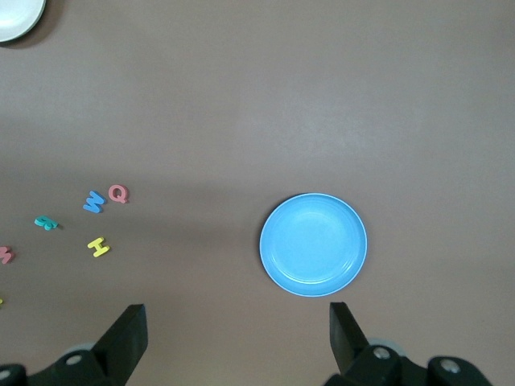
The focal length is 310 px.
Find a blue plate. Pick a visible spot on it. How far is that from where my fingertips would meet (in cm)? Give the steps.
Where the fingertips would meet: at (238, 307), depth ≈ 16.4 cm
Blue plate: at (314, 235), depth ≈ 58.9 cm
Ahead = object depth - fingertip depth = 58.9 - 16.4 = 42.5 cm
Right of the fingertips ≈ 11.5 cm
Down from the fingertips ≈ 1.8 cm
Straight-line distance = sqrt(ahead^2 + right^2 + down^2) = sqrt(42.5^2 + 11.5^2 + 1.8^2) = 44.1 cm
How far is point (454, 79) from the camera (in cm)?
55.2
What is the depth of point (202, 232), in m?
0.596
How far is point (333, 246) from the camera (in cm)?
59.1
